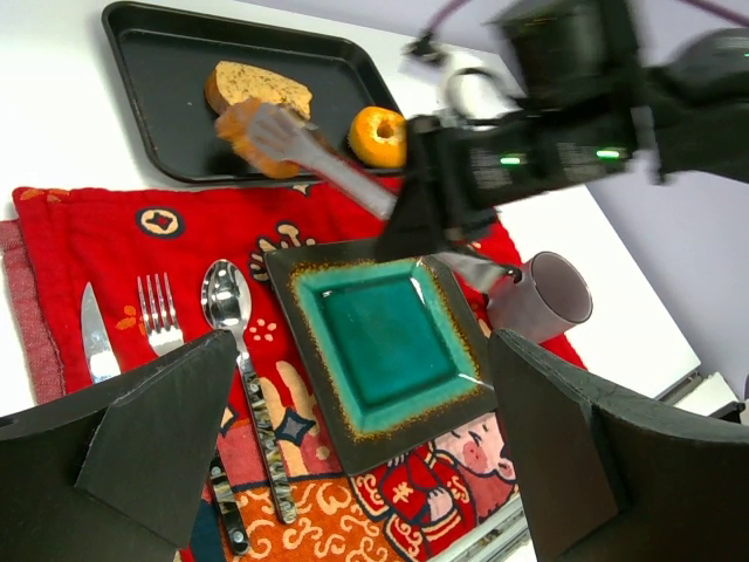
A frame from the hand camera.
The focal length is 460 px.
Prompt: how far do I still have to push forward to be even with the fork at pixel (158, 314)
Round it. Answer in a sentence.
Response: The fork at pixel (158, 314) is 5 inches ahead.

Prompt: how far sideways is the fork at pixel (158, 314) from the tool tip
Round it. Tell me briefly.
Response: Around 6 inches to the left.

